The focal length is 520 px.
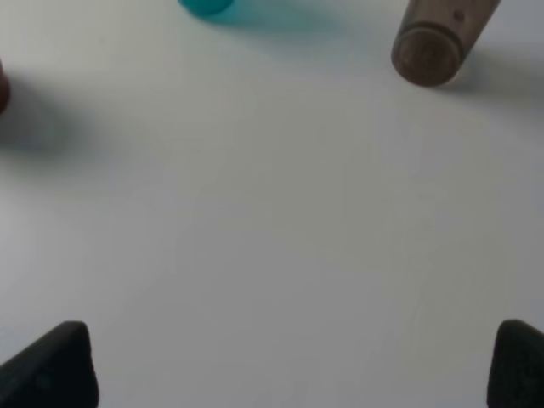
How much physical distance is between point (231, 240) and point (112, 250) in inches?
3.03

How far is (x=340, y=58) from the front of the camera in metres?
0.426

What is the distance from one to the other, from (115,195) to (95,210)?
0.64 inches

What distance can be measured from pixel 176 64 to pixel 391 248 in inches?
8.57

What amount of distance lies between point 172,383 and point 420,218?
198 mm

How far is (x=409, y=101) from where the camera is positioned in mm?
412

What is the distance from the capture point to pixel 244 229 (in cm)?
35.1

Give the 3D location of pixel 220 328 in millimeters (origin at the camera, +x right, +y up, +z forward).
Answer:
(-33, -76, 320)

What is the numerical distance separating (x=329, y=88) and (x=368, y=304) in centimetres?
17.5

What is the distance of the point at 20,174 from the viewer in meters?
0.356

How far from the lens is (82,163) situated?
1.191 feet

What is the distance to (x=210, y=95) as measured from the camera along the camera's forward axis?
1.307 feet

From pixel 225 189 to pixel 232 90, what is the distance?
8.7 cm

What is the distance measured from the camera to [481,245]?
1.186 feet

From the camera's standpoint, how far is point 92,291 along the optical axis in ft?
1.065

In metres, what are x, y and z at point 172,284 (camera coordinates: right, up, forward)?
(-0.065, -0.050, 0.330)

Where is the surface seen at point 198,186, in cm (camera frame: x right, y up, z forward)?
(-5.3, 1.3, 36.3)

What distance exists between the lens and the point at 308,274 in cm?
34.1
